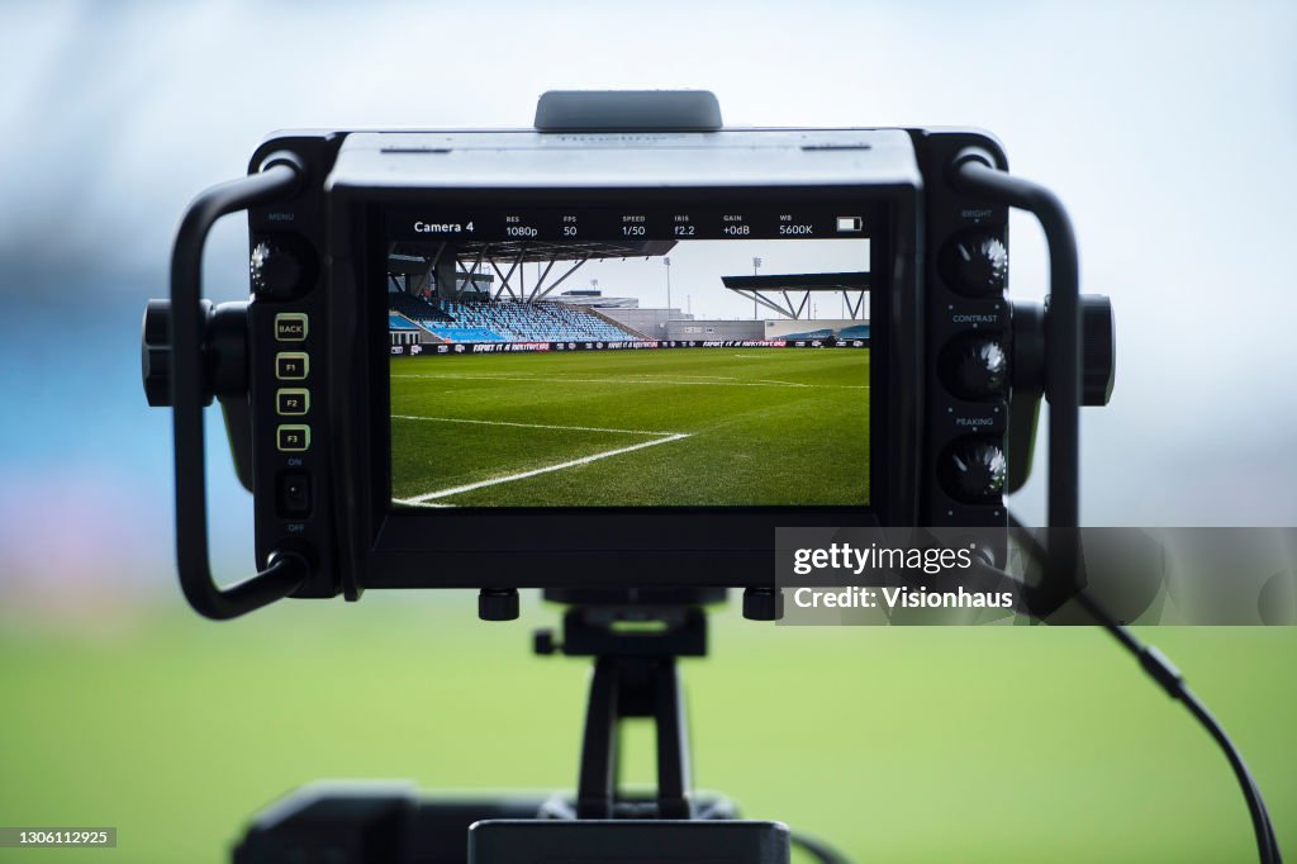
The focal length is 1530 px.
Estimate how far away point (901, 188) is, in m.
0.455
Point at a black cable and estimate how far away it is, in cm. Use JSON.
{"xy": [1178, 693], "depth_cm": 46.4}
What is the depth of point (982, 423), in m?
0.469
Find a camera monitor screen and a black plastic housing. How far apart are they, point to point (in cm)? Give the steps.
Camera monitor screen: pixel (628, 359), depth ≈ 52.7 cm
Black plastic housing: pixel (598, 535), depth ≈ 48.0 cm
Gap across the image ≈ 5.8 cm
Depth gap = 52.7 − 48.0 = 4.7 cm
Total distance = √(gap across the image² + depth gap²) = √(5.8² + 4.7²) = 7.5 cm
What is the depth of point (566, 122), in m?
0.500
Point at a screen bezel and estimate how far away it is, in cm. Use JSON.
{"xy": [601, 528], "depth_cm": 48.1}
